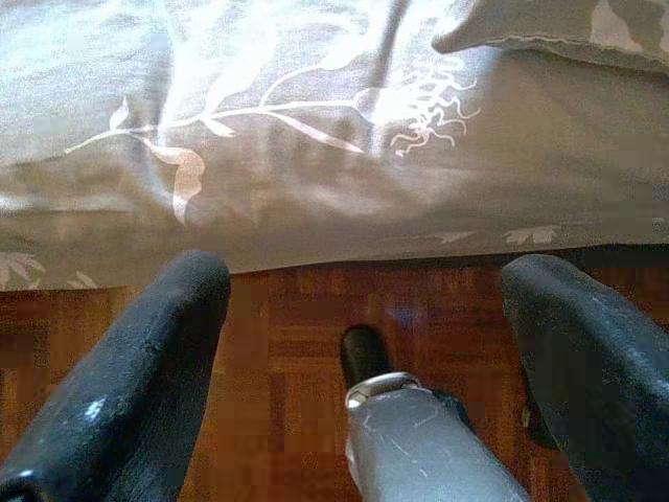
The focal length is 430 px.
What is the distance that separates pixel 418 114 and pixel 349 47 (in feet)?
0.193

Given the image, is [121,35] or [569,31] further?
[121,35]

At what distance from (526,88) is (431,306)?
0.473 meters

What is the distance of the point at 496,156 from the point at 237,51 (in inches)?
6.70

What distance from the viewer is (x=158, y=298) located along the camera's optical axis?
0.241 feet

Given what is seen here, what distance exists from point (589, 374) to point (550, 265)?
29mm

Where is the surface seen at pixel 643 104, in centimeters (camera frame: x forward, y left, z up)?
(22.9, -17.1, 8.0)

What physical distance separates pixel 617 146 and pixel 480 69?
9.1 centimetres

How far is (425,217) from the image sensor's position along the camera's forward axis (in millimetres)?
276

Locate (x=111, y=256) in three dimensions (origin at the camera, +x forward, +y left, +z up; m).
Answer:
(0.329, 0.176, -0.006)

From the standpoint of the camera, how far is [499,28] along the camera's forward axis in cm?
20.5

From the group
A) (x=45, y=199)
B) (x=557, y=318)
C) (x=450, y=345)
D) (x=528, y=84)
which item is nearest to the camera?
(x=557, y=318)

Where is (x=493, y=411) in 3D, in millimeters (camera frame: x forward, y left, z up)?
(650, -247, -253)

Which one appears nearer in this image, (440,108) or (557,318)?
(557,318)

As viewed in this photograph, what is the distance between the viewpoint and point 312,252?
0.338m

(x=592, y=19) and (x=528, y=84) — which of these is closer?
(x=592, y=19)

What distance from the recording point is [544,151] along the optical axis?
0.245 metres

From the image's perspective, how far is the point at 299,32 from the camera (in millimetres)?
257

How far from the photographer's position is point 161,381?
6.3 centimetres

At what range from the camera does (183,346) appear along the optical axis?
7.0 centimetres

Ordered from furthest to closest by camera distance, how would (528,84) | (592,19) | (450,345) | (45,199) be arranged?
(450,345) > (45,199) > (528,84) > (592,19)

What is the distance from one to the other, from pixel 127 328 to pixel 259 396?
26.08 inches

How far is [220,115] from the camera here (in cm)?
25.8
